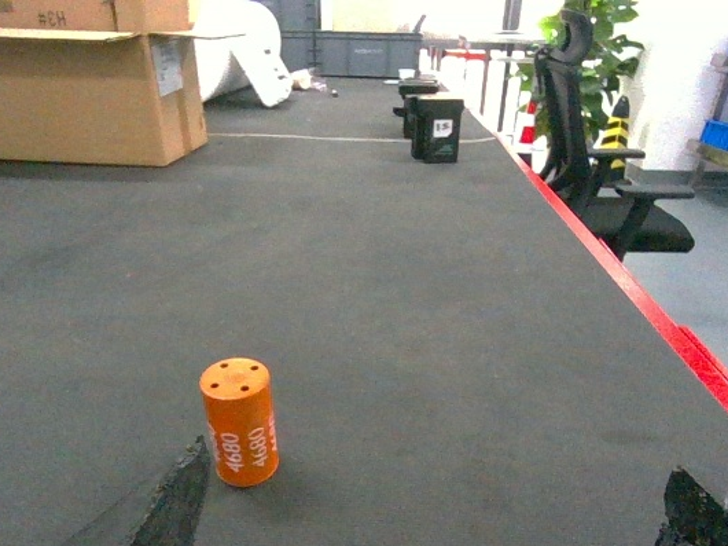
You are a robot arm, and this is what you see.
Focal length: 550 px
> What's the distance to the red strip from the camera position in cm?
56.1
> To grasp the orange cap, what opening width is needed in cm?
4.2
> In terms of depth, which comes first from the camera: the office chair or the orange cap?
orange cap
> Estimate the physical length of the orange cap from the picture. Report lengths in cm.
9.2
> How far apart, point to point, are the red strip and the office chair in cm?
152.7
